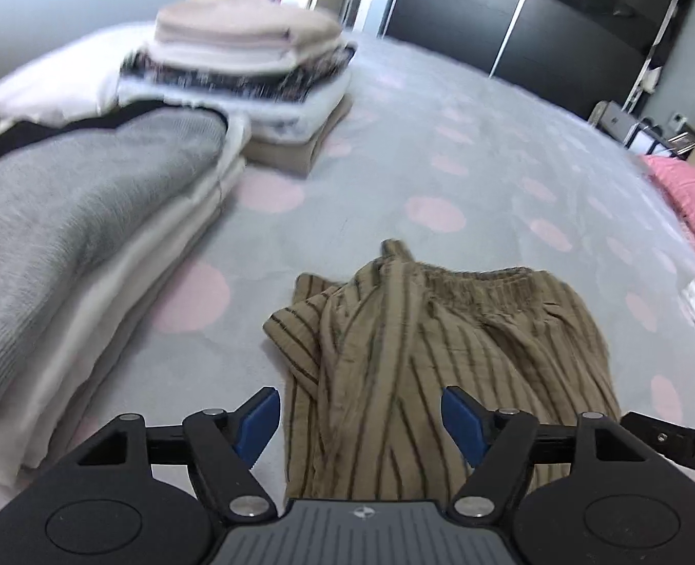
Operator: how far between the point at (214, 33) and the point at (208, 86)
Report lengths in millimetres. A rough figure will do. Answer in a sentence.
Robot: The straight-line distance between the point at (214, 33) and the point at (208, 86) is 61 mm.
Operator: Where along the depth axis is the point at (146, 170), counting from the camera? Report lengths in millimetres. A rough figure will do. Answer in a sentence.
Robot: The estimated depth of the point at (146, 170) from the camera is 199 mm.
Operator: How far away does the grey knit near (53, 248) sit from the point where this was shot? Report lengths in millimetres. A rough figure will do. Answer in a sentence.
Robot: Measured from the camera, the grey knit near (53, 248) is 138 mm away.
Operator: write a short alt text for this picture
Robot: a robot gripper over a crumpled brown striped garment, with stacks of folded clothes to the left.
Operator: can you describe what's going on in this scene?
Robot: a black gripper with blue-tipped fingers is at a rumpled brown garment with dark stripes. folded clothes are stacked along the left side, including grey, white and beige ones. there's something pink at the right edge and dark panels in the background.
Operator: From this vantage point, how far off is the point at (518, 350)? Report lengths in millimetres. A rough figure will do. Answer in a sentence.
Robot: The range from the camera to the point at (518, 350) is 230 mm.
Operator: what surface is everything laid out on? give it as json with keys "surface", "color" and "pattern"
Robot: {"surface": "fabric-covered flat surface, maybe a bed", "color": "light grey", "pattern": "pink dots"}
